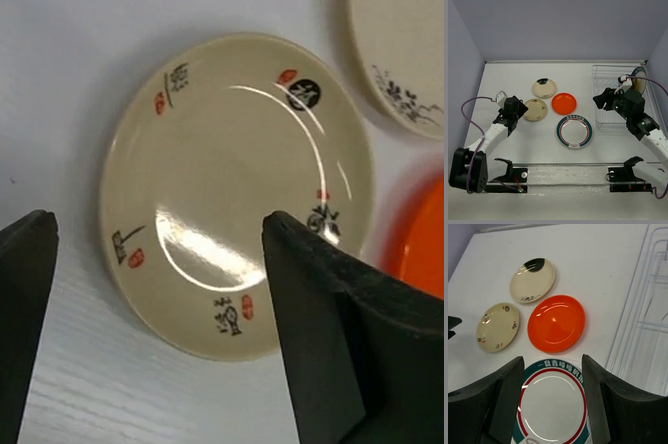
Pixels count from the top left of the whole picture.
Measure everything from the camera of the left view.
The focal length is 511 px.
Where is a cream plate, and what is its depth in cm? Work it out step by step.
Pixel: (237, 194)
Edge pixels: (133, 308), (331, 75)
Span in pixels = √((331 - 133)² + (308 - 75)²) = 306 px
Physical span ≈ 14.7 cm
Distance from the camera = focal length × physical span / span in pixels = 511 × 14.7 / 306 = 24.5 cm
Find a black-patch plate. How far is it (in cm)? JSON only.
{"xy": [436, 4], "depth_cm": 30.0}
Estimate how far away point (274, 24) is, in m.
0.251
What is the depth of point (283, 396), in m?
0.264
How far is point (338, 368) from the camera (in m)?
0.082
